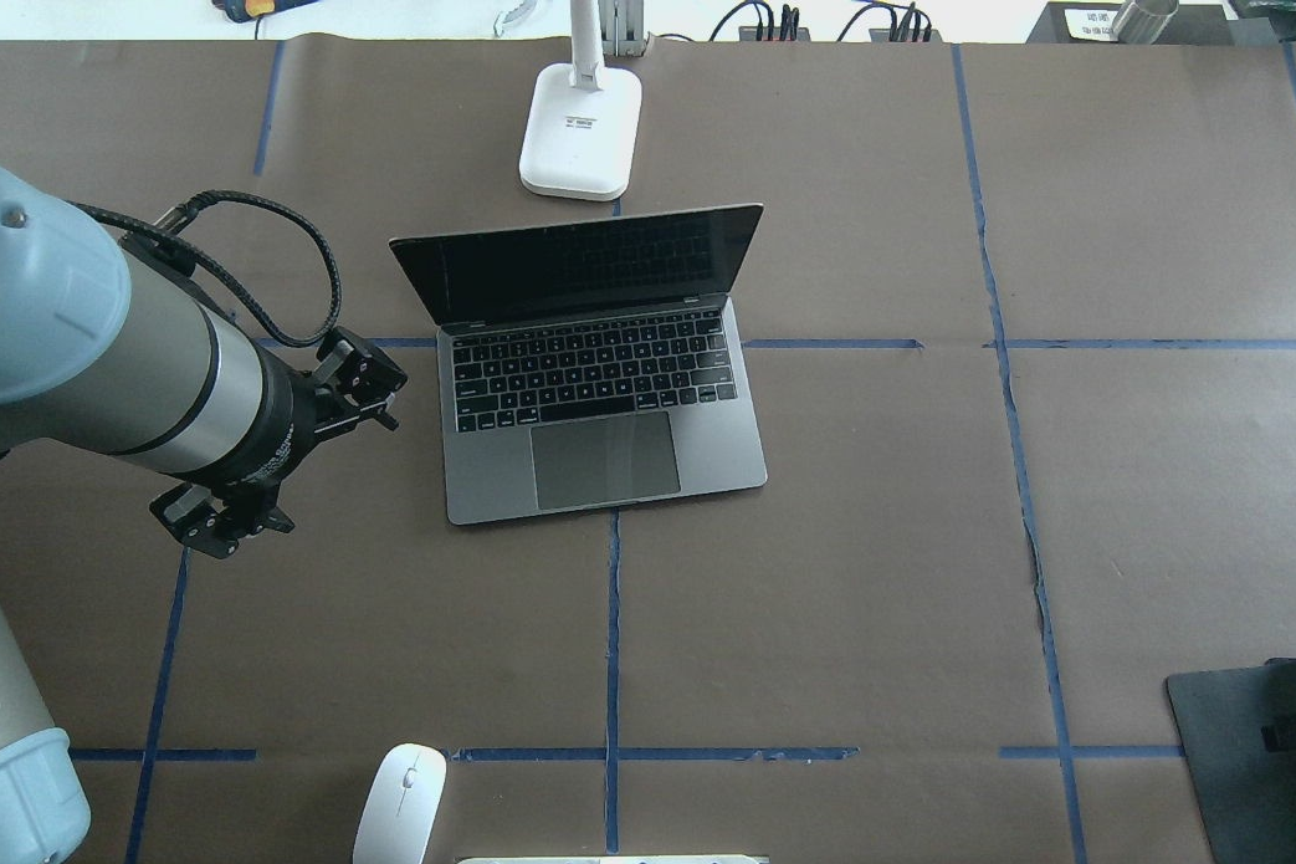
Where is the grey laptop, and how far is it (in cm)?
(516, 313), 89.5 cm
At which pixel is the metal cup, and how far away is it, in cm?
(1142, 21), 107.5 cm
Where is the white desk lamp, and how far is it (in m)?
(579, 137), 0.966 m
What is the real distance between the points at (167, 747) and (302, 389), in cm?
49.1
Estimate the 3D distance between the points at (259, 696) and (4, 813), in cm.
49.3
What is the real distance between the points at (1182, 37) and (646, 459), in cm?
86.8
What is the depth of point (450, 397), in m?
0.865
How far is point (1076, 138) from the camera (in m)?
0.994
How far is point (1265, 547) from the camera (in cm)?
82.5
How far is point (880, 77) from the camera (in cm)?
102.5
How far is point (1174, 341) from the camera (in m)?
0.900
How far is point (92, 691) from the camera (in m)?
0.767
